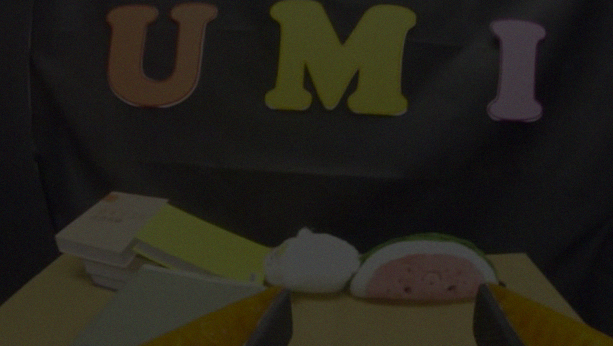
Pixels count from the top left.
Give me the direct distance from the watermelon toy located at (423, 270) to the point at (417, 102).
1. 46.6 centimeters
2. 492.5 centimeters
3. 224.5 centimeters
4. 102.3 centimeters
1
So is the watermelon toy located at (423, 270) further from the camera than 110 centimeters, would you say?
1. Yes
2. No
2
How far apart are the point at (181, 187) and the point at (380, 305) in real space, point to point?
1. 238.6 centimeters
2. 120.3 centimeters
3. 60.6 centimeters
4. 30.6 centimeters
3
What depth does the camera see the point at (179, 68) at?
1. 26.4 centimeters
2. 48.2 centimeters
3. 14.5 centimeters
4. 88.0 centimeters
4
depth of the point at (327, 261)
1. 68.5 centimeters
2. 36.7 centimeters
1
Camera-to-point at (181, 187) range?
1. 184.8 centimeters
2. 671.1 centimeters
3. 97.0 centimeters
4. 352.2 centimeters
3
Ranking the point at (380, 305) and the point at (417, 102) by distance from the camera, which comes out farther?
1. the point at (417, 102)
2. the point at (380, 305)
1
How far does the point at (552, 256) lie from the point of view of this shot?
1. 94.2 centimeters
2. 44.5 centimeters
1
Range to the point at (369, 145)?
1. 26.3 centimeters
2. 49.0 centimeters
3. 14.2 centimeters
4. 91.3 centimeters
4
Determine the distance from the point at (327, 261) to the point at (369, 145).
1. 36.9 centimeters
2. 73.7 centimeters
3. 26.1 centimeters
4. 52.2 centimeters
1
